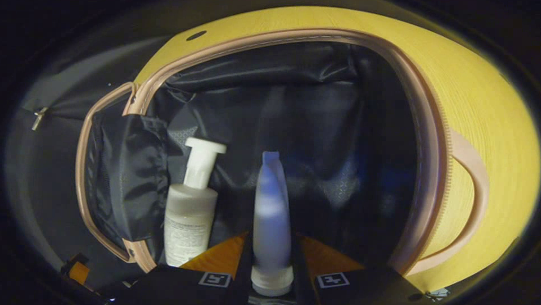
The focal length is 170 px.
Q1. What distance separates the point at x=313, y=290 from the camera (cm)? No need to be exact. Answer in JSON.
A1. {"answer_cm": 5}

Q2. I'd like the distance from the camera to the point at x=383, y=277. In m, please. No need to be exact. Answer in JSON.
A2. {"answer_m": 0.05}

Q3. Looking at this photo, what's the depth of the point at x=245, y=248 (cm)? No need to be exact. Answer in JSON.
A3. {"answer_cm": 10}

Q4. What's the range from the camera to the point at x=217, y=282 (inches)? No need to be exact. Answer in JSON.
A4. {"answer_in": 2}

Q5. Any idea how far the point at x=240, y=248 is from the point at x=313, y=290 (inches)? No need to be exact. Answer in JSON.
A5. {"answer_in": 3}

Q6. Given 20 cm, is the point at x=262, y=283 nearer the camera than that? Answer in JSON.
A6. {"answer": true}

